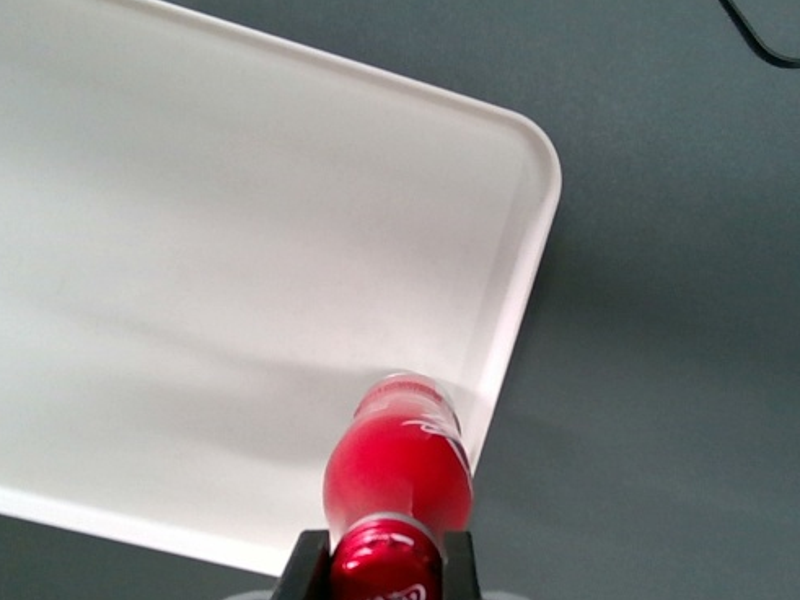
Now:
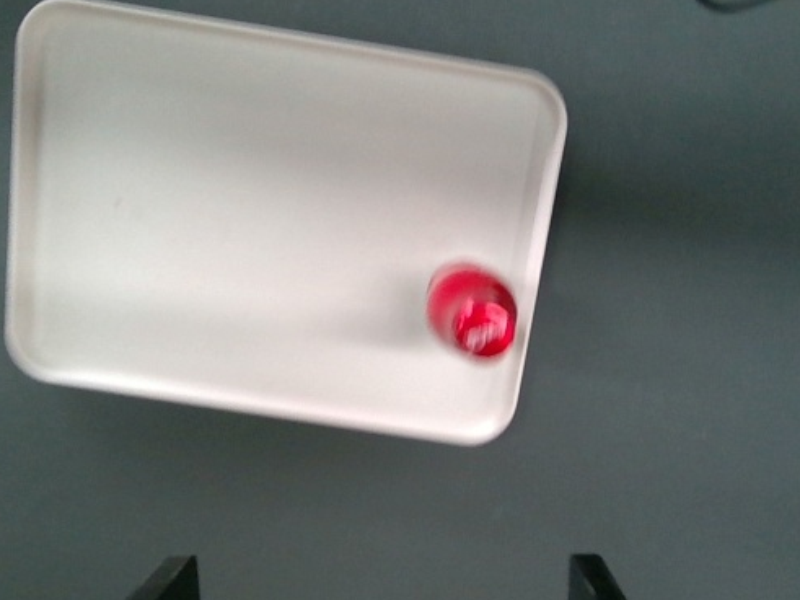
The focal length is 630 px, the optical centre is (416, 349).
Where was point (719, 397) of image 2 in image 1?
[711, 562]
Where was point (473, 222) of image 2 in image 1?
[417, 305]
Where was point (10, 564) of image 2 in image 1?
out of view
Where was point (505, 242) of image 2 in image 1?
[459, 336]
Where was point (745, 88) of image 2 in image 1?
[794, 172]
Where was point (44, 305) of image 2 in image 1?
out of view
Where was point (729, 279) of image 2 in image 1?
[742, 416]
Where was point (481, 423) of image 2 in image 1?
hidden
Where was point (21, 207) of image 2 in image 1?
out of view
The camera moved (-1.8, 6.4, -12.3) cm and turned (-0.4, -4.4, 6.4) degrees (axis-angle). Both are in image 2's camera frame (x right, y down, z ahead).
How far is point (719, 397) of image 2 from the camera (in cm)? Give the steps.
In image 1: (711, 562)
Lens distortion: small
Corrected for the turn = (711, 562) rotated by (0.4, 4.4, -6.4) degrees = (794, 528)
Parallax in y = 528 − 397 = 131 px
Pixels from centre = 528 − 349 = 179 px
Depth = (focal length × move down − pixels from centre × move ahead) / parallax = (630 × 6.4 − 179 × (-12.3)) / 131 = (4032 − (-2201.7)) / 131 = 6233.7 / 131 = 47.6 cm
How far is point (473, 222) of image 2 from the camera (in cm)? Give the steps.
In image 1: (417, 305)
Lens distortion: small
Corrected for the turn = (417, 305) rotated by (0.4, 4.4, -6.4) degrees = (460, 298)
Parallax in y = 298 − 222 = 76 px
Pixels from centre = 298 − 349 = -51 px
Depth = (focal length × move down − pixels from centre × move ahead) / parallax = (630 × 6.4 − (-51) × (-12.3)) / 76 = (4032 − 627.3) / 76 = 3404.7 / 76 = 44.8 cm
